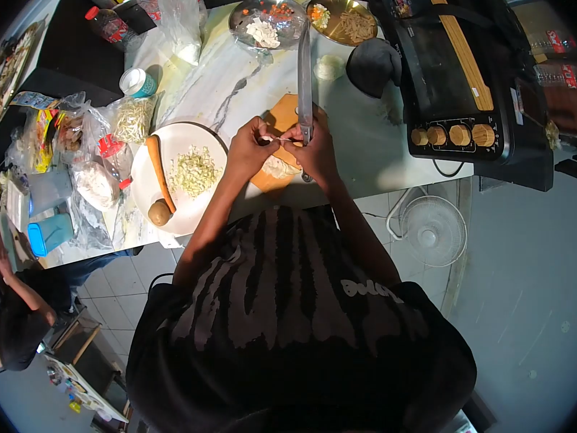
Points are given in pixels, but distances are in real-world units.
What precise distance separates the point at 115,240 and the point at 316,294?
57.2 centimetres

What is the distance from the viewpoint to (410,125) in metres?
0.492

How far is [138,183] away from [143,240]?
15.6 cm

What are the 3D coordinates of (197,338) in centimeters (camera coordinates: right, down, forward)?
(-8.8, 11.8, 17.8)

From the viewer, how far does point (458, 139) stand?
0.310 m

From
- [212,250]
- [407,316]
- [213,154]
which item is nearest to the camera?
[407,316]

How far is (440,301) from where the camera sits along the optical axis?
196.5 cm

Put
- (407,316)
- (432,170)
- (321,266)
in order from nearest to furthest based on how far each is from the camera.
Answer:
1. (407,316)
2. (321,266)
3. (432,170)

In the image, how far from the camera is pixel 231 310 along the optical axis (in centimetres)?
20.3

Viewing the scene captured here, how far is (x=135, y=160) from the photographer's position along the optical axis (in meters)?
0.425

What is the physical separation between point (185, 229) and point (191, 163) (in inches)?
6.40

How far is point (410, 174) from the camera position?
1.770 feet

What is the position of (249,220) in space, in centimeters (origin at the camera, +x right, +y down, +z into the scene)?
(-7.4, 0.7, 41.8)

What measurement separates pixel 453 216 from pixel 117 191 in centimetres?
157.6

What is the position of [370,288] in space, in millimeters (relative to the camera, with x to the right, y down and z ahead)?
(98, 85, 243)

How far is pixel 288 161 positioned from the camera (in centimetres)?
48.2

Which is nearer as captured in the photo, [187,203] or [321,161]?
[321,161]

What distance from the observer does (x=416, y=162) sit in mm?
536

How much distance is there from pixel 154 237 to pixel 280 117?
0.429 meters

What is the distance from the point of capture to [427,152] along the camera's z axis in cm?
45.7

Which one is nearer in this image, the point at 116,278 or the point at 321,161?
the point at 321,161

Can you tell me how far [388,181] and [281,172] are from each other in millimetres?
282

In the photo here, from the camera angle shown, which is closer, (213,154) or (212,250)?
(212,250)
